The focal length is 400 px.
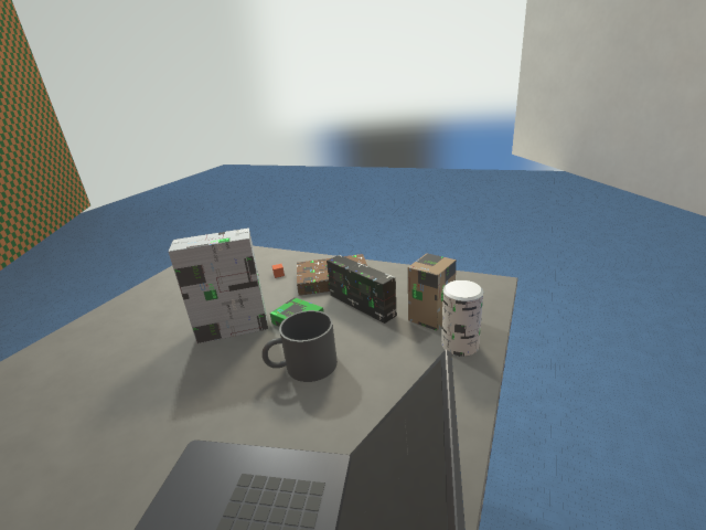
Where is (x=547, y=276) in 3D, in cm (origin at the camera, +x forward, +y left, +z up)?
(247.6, -121.8, -7.2)

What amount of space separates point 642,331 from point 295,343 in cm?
199.3

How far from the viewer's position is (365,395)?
2.076 ft

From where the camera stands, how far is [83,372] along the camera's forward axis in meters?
0.741

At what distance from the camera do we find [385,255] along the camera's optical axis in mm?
2938

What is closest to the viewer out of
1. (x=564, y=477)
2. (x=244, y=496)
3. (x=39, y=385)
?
(x=244, y=496)

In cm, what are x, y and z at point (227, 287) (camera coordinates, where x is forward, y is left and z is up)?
(76.0, 24.0, -4.3)

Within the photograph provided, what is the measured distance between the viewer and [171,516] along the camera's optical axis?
0.469 meters

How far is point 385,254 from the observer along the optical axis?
295.5cm

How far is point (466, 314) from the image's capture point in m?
0.653

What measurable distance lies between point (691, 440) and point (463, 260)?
1.583 meters

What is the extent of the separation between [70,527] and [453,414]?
0.487 metres

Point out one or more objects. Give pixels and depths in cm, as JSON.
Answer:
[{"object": "can", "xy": [461, 317], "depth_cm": 65.7}, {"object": "mug", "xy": [306, 353], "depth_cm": 64.5}, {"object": "box", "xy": [428, 288], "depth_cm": 74.1}]

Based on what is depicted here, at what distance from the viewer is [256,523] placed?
1.482 feet

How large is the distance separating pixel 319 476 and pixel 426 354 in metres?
0.293

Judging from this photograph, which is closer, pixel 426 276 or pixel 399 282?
pixel 426 276

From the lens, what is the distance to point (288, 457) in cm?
52.8

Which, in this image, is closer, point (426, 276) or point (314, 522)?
point (314, 522)
